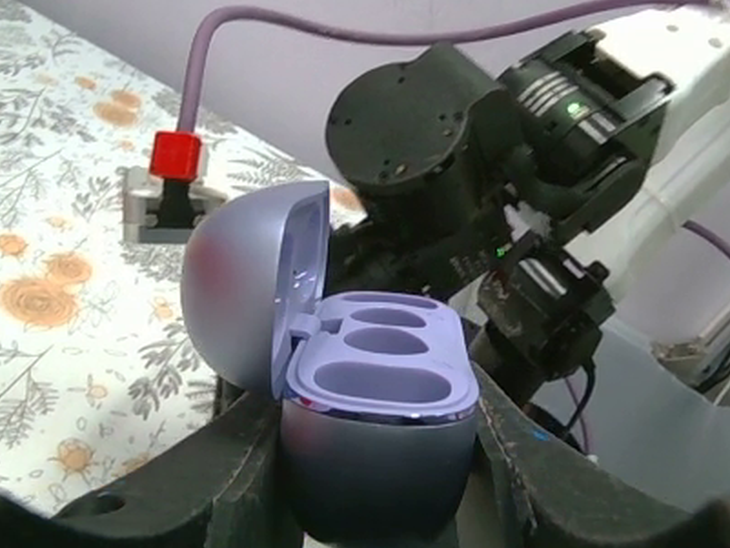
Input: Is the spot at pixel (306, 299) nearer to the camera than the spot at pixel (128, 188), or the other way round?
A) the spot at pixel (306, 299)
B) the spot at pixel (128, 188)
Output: A
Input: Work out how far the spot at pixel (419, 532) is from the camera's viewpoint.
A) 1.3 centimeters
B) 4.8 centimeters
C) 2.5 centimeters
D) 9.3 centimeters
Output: D
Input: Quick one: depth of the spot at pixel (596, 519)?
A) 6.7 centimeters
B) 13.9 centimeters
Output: A
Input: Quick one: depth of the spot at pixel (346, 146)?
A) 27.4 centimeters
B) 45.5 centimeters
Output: A
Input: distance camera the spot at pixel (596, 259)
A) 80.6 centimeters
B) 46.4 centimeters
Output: B
